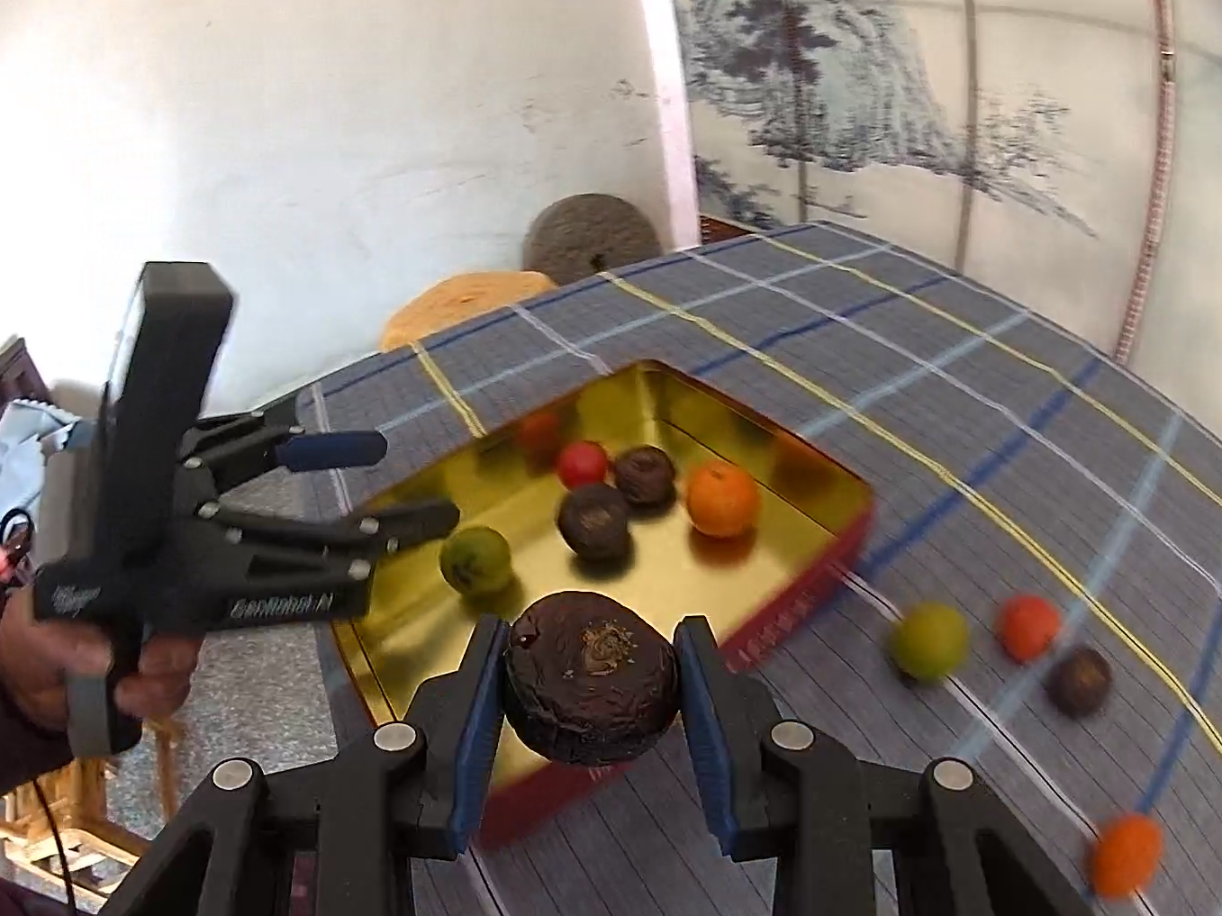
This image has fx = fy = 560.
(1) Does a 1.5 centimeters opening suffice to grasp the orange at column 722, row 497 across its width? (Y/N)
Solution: N
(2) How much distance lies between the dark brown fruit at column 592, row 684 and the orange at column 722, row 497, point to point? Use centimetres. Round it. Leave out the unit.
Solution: 19
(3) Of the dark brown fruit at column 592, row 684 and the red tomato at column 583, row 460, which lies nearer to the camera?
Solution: dark brown fruit
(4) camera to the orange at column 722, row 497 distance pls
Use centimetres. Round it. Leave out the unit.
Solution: 27
